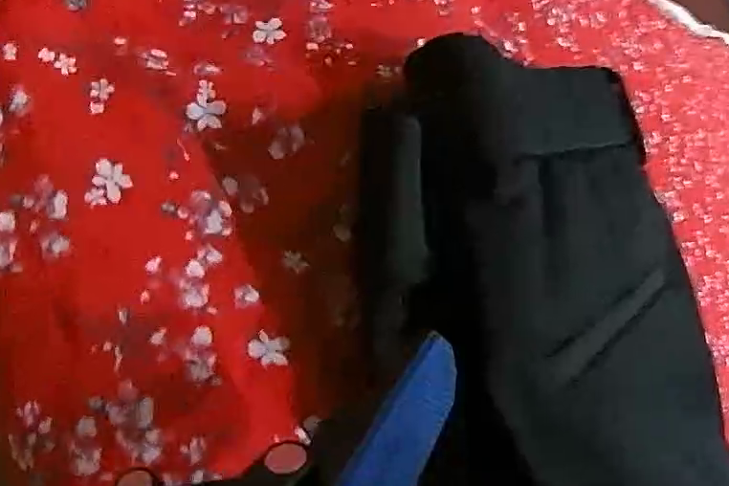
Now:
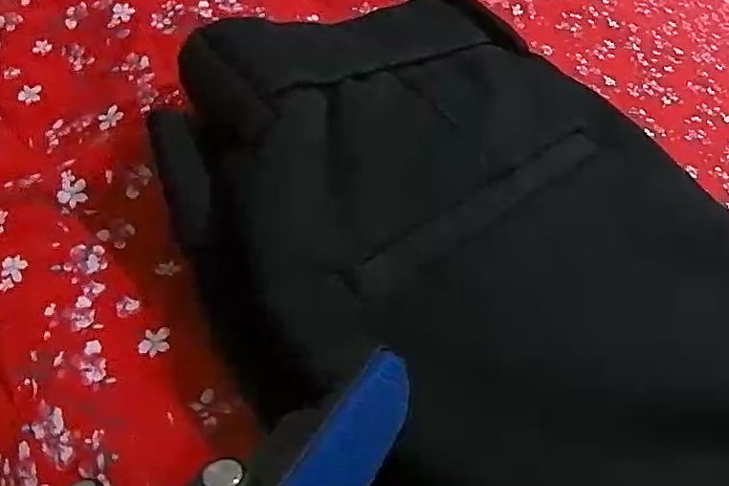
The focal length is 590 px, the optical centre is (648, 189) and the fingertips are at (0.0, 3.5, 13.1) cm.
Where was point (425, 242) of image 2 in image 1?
[581, 351]
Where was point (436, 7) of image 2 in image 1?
[602, 84]
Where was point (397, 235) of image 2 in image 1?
[569, 338]
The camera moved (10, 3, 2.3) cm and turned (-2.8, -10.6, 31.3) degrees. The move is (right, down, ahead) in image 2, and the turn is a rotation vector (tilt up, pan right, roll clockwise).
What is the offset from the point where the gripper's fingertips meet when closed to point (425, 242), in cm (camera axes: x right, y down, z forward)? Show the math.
In image 1: (581, 351)
Lens distortion: small
With the camera's turn undone = (581, 351) rotated by (2.8, 10.6, -31.3) degrees = (771, 305)
Disparity in x = 771 - 425 = 346 px
Pixels from centre = 771 - 648 = 123 px
Depth = (focal length · move right - pixels from centre · move ahead) / disparity = (590 · 10 - 123 · 2.3) / 346 = (5900 - 282.9) / 346 = 5617.1 / 346 = 16.2 cm
Right of the camera ≈ -6.5 cm
Down from the camera ≈ 1.5 cm
Offset = (right, down, depth) - fingertips = (-6.5, 1.5, 16.2) - (0.0, 3.5, 13.1) = (-6.5, -2.0, 3.1) cm
Between the fingers? no
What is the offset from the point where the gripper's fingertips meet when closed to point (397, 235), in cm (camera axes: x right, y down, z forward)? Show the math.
In image 1: (569, 338)
Lens distortion: noticeable, but triangulation still works here
With the camera's turn undone = (569, 338) rotated by (2.8, 10.6, -31.3) degrees = (754, 300)
Disparity in x = 754 - 397 = 357 px
Pixels from centre = 754 - 648 = 106 px
Depth = (focal length · move right - pixels from centre · move ahead) / disparity = (590 · 10 - 106 · 2.3) / 357 = (5900 - 243.8) / 357 = 5656.2 / 357 = 15.8 cm
Right of the camera ≈ -7.2 cm
Down from the camera ≈ 1.3 cm
Offset = (right, down, depth) - fingertips = (-7.2, 1.3, 15.8) - (0.0, 3.5, 13.1) = (-7.2, -2.2, 2.7) cm
Between the fingers? no
